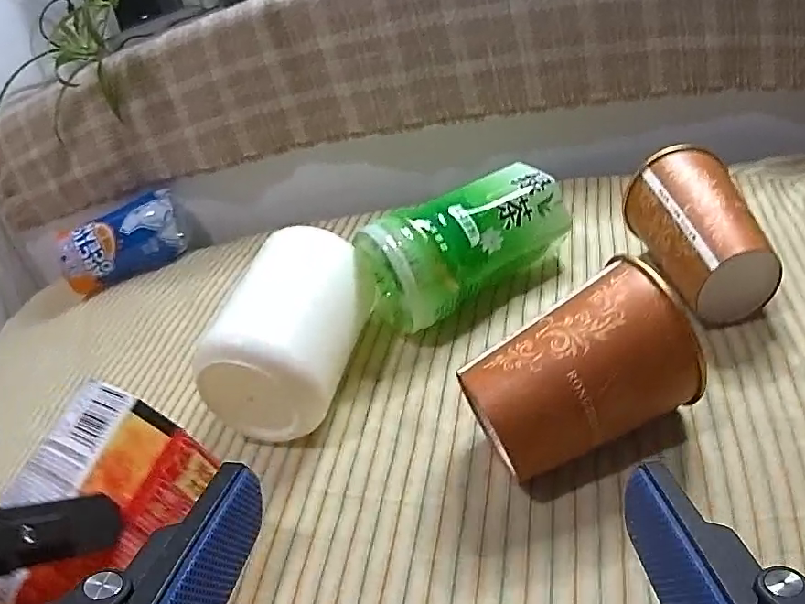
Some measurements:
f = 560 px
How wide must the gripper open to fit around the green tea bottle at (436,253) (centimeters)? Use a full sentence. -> To grasp the green tea bottle at (436,253), the gripper must open about 5.6 cm.
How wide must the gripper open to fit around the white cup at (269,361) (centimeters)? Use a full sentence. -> To grasp the white cup at (269,361), the gripper must open about 6.6 cm.
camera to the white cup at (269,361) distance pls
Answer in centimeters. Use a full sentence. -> The distance from the camera to the white cup at (269,361) is 23.4 cm.
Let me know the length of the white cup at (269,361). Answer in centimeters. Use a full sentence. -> The overall length of the white cup at (269,361) works out to 11.2 cm.
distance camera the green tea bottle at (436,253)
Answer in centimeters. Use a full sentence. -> The range from the camera to the green tea bottle at (436,253) is 28.6 cm.
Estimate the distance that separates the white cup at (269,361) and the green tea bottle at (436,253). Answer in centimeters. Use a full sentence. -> As the crow flies, the white cup at (269,361) to the green tea bottle at (436,253) is 10.2 cm.
